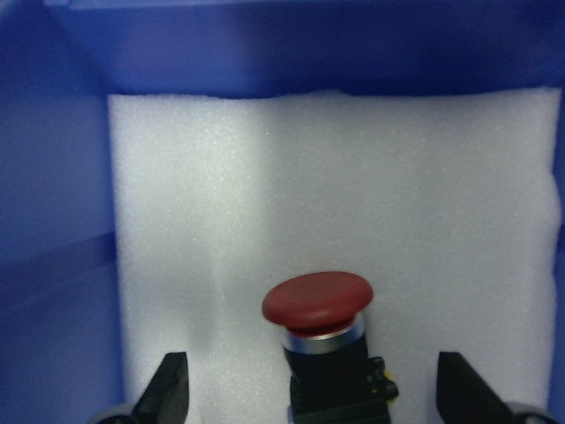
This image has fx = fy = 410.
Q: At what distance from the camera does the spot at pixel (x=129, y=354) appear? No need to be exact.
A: 7 inches
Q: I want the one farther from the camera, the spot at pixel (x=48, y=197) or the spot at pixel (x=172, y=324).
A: the spot at pixel (x=172, y=324)
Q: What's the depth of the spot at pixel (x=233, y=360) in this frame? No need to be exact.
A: 7 inches
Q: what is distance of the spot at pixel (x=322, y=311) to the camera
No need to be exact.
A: 5 inches
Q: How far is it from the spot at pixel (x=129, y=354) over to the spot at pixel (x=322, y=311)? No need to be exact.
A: 4 inches
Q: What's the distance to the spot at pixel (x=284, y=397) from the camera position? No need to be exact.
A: 7 inches
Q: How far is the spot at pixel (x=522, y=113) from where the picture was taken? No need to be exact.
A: 6 inches
